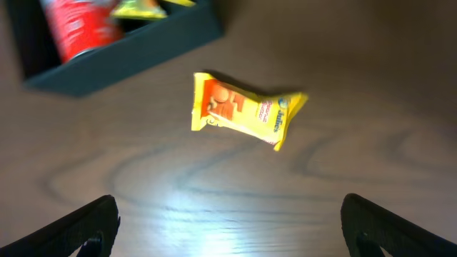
Operator: Please report the left/right offset of the yellow-orange snack packet at pixel (x=229, y=107) from the gripper.
Robot: 0.2 cm right
Operator: Please report the left/right offset of the red can at pixel (x=84, y=28) from the gripper.
Robot: 14.1 cm left
Operator: Would the hand remain short of the red can at pixel (x=84, y=28) following a 9 cm forward move along its axis? Return a boolean.
Robot: True
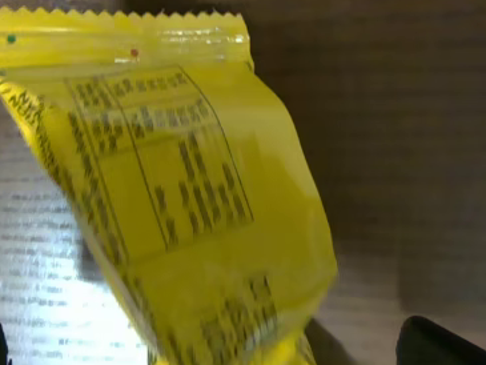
Operator: Please report the left/right offset of the packet at pixel (x=156, y=128) from the gripper.
Robot: 0.6 cm left
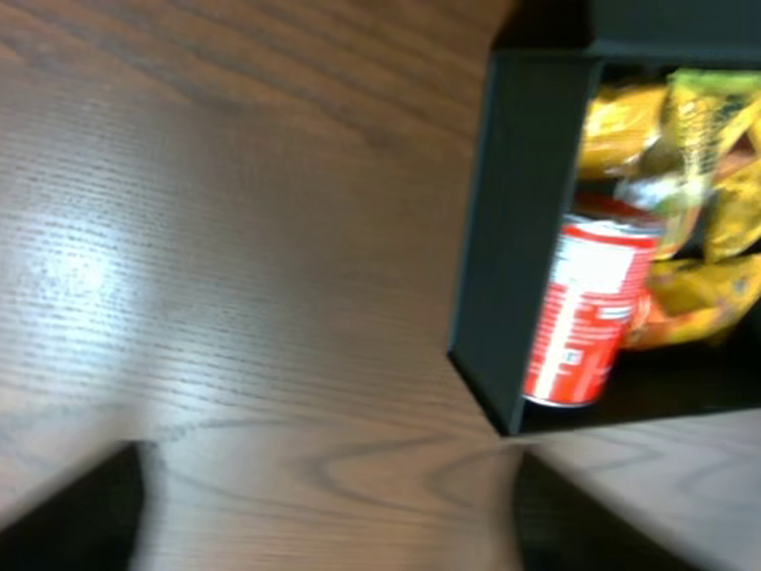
Operator: Please report the left/right offset of the yellow-orange snack packet at pixel (x=698, y=295) from the gripper.
Robot: 22.4 cm right
